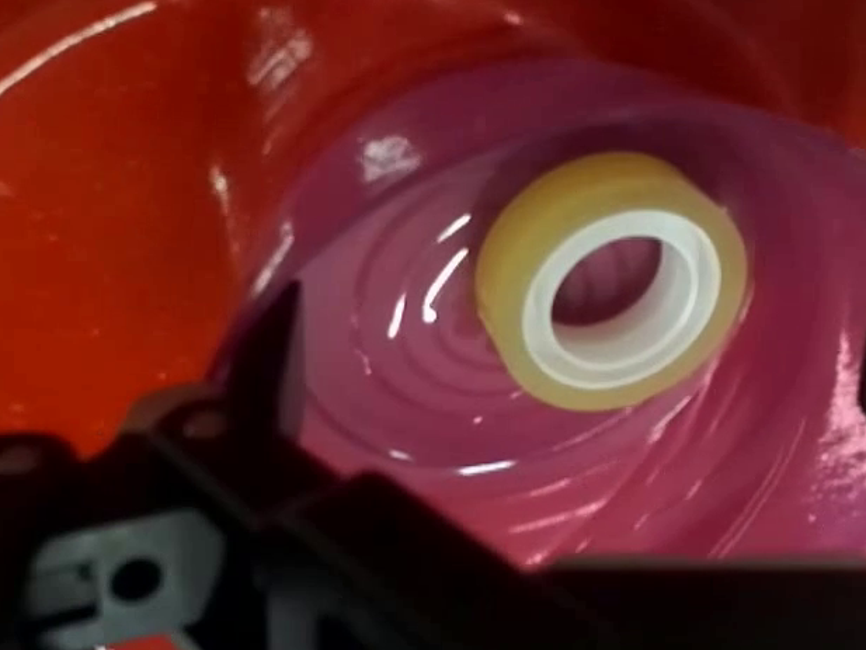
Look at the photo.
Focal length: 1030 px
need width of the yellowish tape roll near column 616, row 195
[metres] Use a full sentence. Width-wise, the yellowish tape roll near column 616, row 195 comes in at 0.044 metres.
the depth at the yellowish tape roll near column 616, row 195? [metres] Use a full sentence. Looking through the camera, the yellowish tape roll near column 616, row 195 is about 0.164 metres away.
